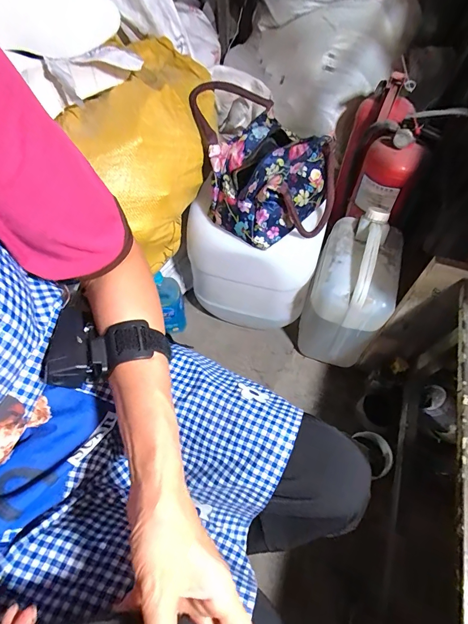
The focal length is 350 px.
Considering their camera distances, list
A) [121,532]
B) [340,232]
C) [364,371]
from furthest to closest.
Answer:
[364,371]
[340,232]
[121,532]

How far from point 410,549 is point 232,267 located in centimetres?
60.6

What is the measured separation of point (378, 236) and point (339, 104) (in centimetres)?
43.7

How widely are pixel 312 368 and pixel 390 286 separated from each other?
306 mm

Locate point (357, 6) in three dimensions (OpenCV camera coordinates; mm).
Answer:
(288, -712, 809)

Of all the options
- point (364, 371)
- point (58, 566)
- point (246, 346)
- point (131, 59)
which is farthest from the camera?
point (246, 346)

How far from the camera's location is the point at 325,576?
65.9 cm

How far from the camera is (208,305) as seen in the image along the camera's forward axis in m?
0.865

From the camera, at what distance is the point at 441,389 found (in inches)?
26.88

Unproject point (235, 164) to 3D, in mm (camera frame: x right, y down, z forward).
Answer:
(2, -264, 623)

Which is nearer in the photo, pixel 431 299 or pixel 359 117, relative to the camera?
pixel 431 299

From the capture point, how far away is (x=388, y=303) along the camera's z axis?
641mm

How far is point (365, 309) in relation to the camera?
640mm

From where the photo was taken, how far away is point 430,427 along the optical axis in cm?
69.8

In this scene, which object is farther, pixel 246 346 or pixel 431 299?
pixel 246 346

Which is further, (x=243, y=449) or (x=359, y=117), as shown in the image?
(x=359, y=117)

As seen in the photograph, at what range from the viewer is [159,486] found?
9.16 inches

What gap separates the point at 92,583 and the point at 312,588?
1.828 feet

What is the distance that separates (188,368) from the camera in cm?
42.0

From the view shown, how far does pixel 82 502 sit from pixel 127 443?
144 mm

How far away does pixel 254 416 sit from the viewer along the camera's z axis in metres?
0.370

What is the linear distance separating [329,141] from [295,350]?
0.482 m

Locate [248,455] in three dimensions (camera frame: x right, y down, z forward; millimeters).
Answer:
(15, 148, 356)
